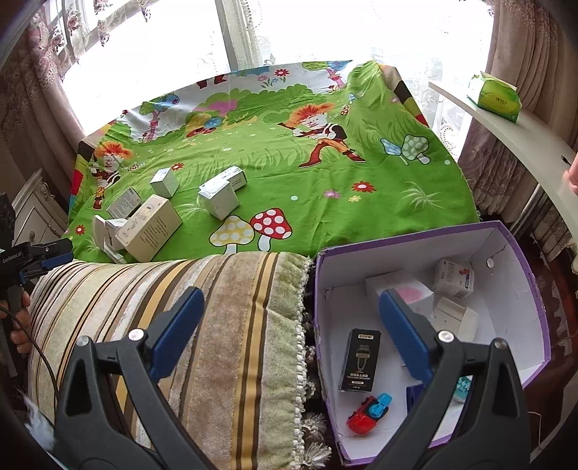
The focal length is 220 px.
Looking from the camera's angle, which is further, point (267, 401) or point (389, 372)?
point (389, 372)

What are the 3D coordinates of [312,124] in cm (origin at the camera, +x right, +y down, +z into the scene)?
(4.7, -23.4, 48.2)

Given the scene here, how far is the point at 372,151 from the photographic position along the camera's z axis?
363 millimetres

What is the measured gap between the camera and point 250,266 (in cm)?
19.8

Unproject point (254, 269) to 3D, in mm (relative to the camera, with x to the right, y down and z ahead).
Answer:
(-34, 40, 197)

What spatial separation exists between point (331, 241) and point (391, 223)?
3.38 inches

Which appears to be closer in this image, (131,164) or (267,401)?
(267,401)

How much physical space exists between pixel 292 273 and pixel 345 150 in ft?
0.917

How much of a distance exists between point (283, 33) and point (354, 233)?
26.47 inches

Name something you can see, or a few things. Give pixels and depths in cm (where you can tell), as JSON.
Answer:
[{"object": "purple-rimmed box", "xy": [520, 289]}, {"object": "red-and-blue toy car", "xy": [369, 414]}, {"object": "black carton", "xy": [359, 360], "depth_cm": 22.4}]

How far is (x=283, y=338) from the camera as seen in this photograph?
15.1cm

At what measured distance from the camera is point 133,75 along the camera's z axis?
1.708 feet

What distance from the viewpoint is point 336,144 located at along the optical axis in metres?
0.418

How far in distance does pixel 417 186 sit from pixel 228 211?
0.920ft

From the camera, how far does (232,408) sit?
9.4 cm

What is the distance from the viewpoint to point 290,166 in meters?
0.381

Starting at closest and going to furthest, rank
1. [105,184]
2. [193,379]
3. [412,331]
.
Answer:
[412,331] → [193,379] → [105,184]

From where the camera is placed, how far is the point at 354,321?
0.966 ft
